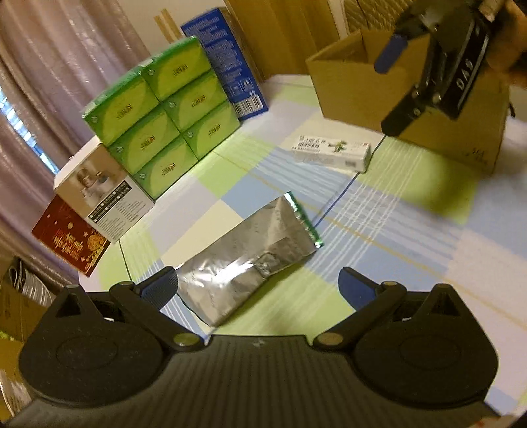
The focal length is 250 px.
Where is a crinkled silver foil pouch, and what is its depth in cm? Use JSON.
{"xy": [250, 260], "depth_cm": 25.4}
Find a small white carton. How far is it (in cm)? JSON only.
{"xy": [333, 152], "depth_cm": 33.6}
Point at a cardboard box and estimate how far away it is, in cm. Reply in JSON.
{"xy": [359, 85], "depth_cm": 31.4}
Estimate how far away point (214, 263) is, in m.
0.261
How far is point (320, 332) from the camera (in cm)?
21.8
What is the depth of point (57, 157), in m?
0.905
